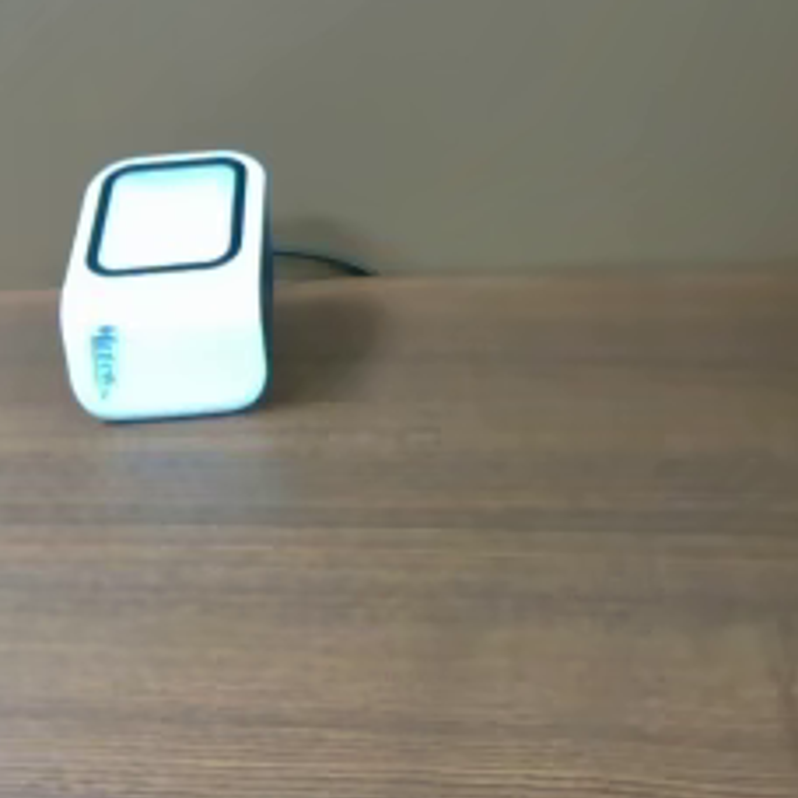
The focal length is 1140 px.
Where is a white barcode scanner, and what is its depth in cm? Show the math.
Position in the image: (166, 292)
Edges: (63, 290), (272, 280)
Size in pixels = sqrt((272 - 63)**2 + (290 - 280)**2) = 209 px
Physical size ~ 9.5 cm
Distance = focal length * physical size / size in pixels = 1140 * 9.5 / 209 = 51.8 cm
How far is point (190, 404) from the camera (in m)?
0.514
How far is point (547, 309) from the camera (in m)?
0.591
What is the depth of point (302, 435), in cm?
49.8
